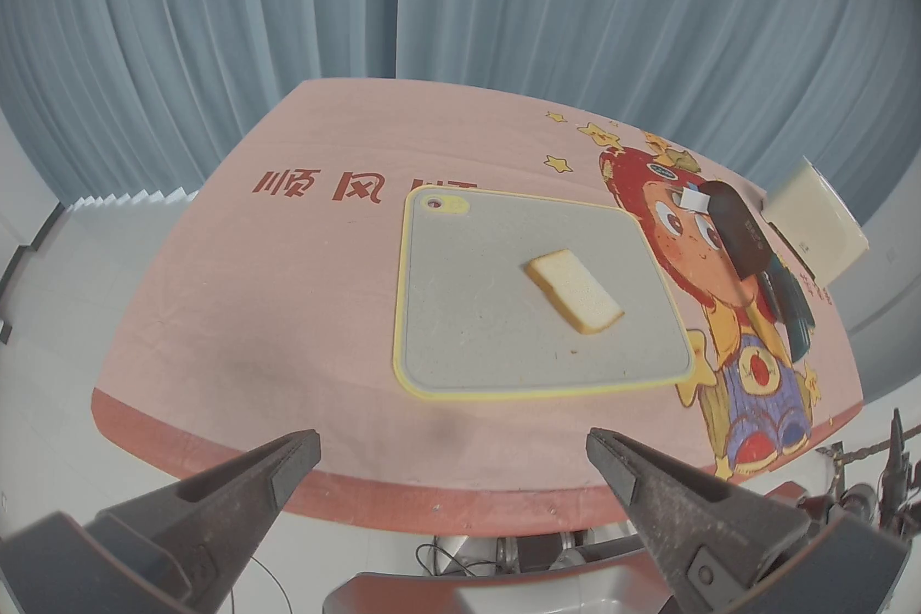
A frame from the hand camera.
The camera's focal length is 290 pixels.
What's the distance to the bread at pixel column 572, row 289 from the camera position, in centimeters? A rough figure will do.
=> 22 cm
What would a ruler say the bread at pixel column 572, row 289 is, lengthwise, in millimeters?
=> 77 mm
